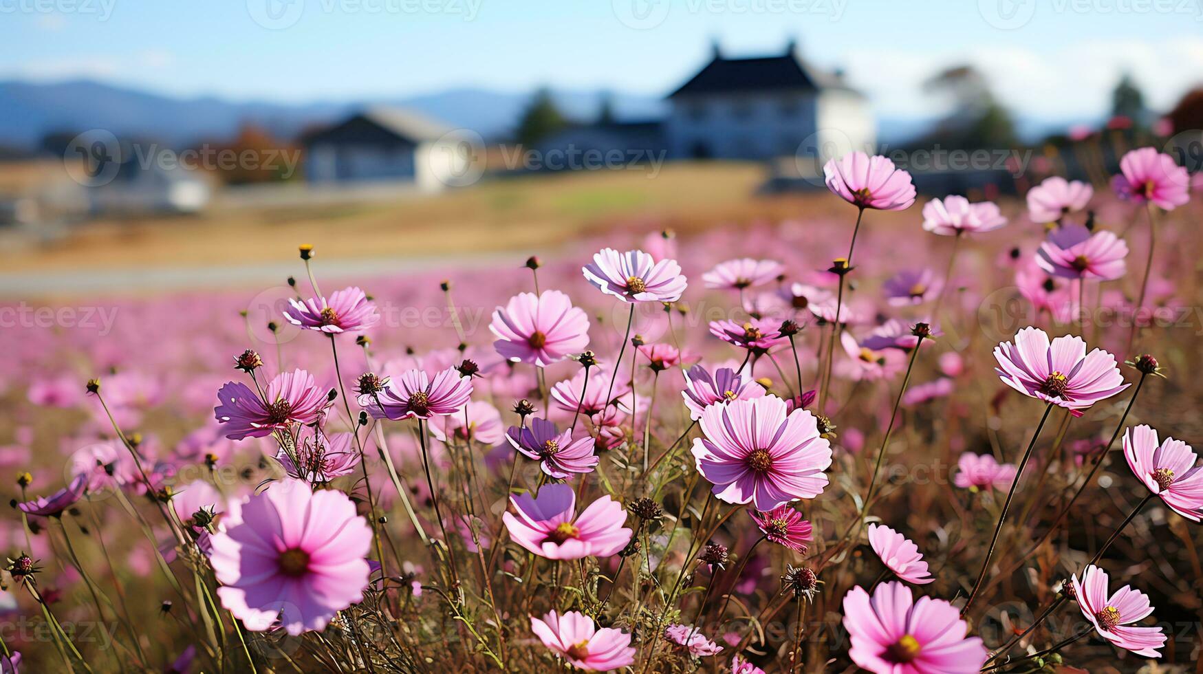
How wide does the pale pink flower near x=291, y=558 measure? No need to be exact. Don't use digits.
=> three inches
